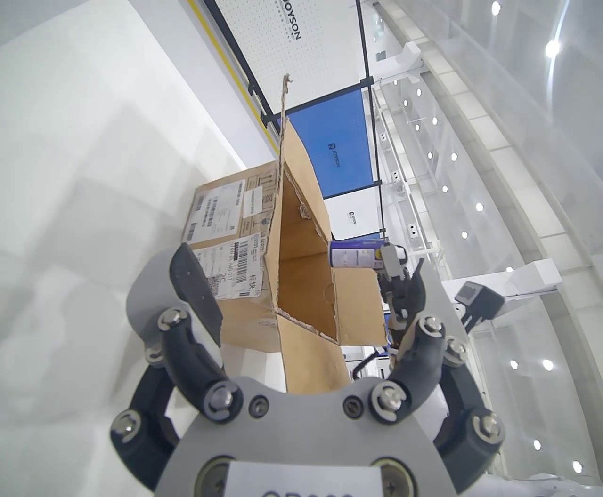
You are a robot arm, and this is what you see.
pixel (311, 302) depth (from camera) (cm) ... 56.5
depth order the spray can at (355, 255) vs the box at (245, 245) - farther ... spray can
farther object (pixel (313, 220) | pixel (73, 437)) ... pixel (313, 220)
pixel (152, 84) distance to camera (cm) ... 32.3
